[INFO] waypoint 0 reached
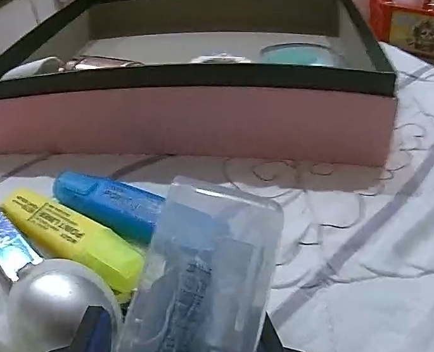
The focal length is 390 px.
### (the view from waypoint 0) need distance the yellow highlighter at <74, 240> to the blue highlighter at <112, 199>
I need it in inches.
1.2 inches

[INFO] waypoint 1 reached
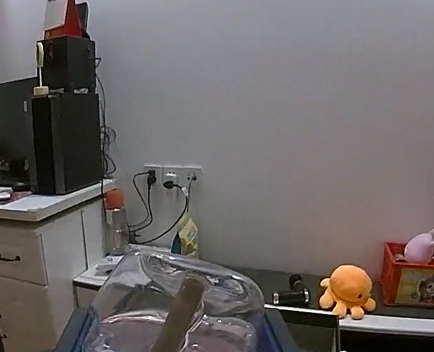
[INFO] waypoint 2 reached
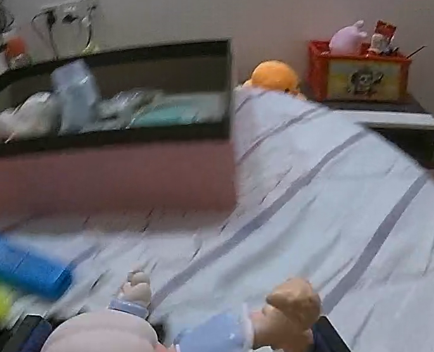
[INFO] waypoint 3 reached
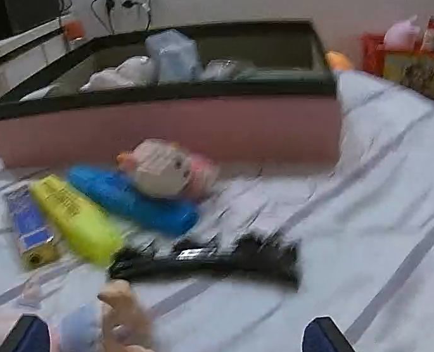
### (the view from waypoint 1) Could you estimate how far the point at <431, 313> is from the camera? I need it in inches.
43.9 inches

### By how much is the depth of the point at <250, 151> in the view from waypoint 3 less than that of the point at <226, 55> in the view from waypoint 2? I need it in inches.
5.9 inches

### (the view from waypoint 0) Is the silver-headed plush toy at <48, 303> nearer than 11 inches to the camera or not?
yes

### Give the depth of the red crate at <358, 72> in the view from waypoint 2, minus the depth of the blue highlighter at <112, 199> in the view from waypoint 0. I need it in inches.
38.6 inches

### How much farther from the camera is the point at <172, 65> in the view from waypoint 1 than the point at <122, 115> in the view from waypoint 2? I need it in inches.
46.1 inches

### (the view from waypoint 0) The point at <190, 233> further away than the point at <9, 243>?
no

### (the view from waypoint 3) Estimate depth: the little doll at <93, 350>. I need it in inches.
4.7 inches

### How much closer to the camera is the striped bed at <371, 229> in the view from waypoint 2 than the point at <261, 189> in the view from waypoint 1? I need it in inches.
49.7 inches

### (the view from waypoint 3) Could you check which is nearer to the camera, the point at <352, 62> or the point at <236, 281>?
the point at <236, 281>

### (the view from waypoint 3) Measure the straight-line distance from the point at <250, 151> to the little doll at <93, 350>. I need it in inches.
7.0 inches

